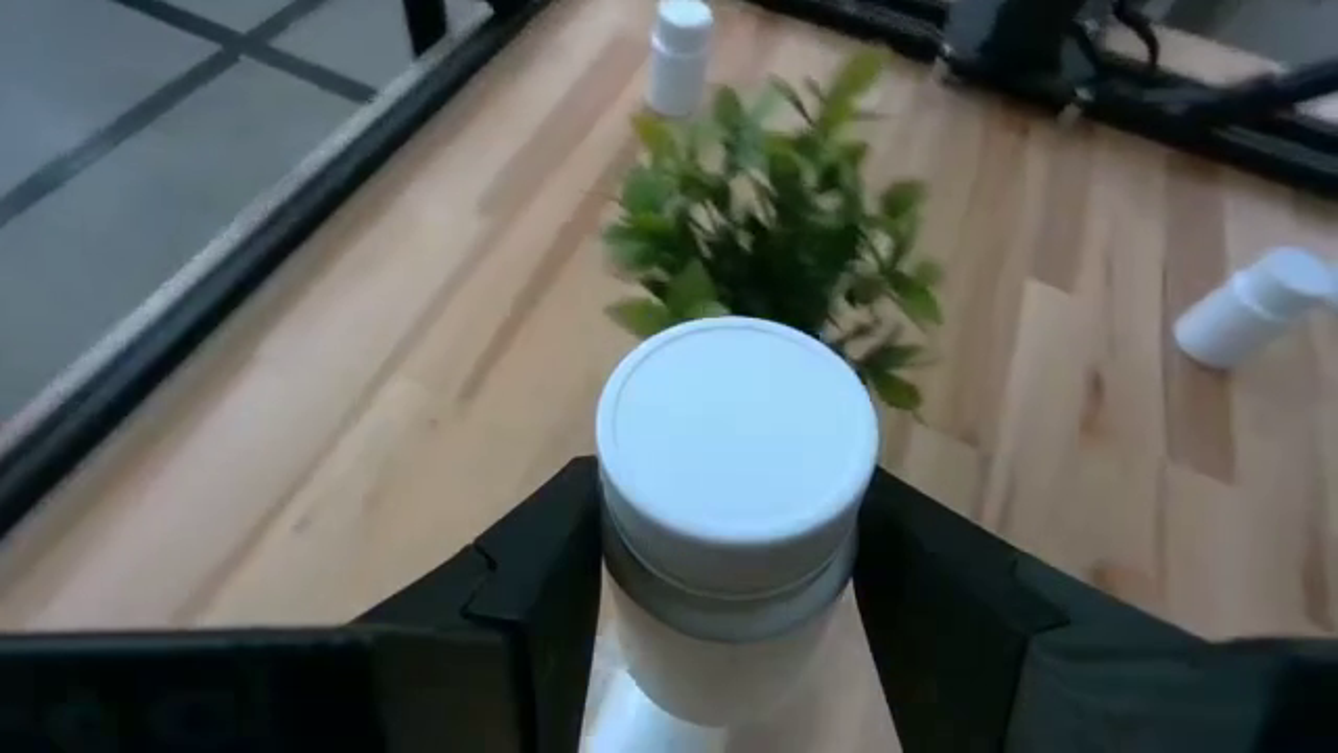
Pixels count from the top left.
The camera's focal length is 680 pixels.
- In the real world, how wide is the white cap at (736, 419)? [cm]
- approximately 3.4 centimetres
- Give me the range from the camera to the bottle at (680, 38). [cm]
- approximately 44.0 centimetres
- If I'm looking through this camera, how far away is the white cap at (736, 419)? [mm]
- approximately 86 millimetres
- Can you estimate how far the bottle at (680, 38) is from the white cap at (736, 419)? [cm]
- approximately 42.1 centimetres
